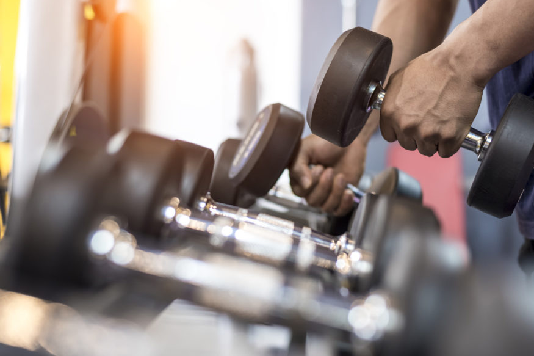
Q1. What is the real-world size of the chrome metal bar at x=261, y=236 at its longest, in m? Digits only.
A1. 0.176

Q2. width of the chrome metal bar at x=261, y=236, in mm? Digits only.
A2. 40

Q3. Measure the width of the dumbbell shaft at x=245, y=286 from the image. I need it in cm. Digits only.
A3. 3.4

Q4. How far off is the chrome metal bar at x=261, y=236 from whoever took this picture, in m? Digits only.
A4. 0.592

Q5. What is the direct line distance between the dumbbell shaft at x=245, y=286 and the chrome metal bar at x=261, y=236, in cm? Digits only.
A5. 12.9

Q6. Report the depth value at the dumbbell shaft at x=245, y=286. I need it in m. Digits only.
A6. 0.464

